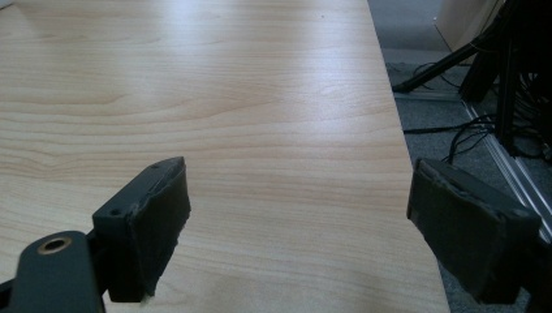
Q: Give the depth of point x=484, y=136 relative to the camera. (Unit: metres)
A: 1.189 metres.
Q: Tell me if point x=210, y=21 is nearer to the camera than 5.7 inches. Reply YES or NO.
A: NO.
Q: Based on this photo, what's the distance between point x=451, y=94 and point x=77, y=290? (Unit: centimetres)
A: 158.8 centimetres.
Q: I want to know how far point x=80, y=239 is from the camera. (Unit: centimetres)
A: 6.1 centimetres.
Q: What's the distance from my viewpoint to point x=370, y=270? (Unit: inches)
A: 4.7 inches.
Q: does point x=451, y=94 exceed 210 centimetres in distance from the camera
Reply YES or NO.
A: NO.
